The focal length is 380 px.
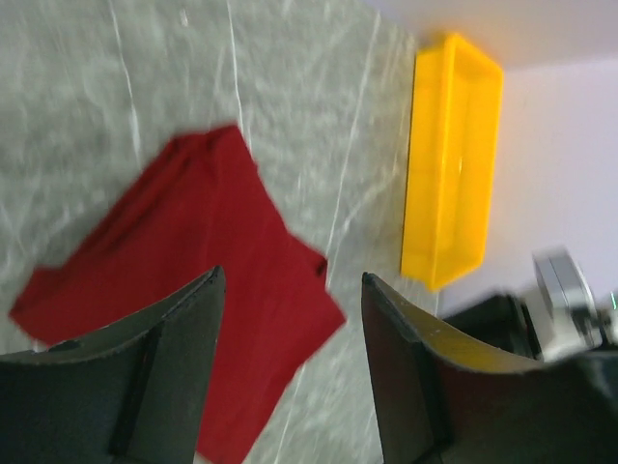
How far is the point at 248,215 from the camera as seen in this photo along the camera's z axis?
334mm

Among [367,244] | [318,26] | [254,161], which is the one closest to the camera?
[254,161]

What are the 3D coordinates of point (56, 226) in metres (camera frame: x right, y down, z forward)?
(-0.165, -0.005, 0.246)

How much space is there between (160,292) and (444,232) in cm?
59.6

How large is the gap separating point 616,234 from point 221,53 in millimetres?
674

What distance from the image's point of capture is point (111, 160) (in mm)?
266

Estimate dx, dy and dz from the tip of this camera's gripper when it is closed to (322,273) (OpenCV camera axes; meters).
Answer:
(0.023, 0.027, 0.291)

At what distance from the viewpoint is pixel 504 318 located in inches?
12.21

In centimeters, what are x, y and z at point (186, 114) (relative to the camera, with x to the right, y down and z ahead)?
(-9.7, -9.7, 30.4)

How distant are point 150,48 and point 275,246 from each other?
7.48 inches

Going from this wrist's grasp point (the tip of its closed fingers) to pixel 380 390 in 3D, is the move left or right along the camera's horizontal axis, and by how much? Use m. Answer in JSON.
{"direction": "right", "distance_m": 0.028}

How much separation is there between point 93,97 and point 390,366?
25.9 cm

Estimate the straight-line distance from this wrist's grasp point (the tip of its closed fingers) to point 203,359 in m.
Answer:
0.046

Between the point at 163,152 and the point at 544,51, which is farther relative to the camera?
the point at 544,51

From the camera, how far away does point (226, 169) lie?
314mm

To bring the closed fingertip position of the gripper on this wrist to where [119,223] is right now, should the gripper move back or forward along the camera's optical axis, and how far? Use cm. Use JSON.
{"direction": "forward", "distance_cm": 10.9}

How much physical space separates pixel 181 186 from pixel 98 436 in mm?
241

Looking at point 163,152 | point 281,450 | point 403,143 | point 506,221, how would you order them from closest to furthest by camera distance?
point 163,152
point 281,450
point 403,143
point 506,221

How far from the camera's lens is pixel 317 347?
438mm

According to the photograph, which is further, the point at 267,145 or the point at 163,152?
the point at 267,145

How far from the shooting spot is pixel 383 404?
10.7 cm

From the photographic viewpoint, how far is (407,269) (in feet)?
1.992

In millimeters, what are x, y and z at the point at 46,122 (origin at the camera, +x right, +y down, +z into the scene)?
(-163, -70, 234)

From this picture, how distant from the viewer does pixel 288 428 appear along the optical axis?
0.460 metres

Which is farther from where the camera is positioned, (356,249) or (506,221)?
(506,221)

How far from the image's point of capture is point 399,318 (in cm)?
9.6

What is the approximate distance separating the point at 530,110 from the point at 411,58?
0.287 m
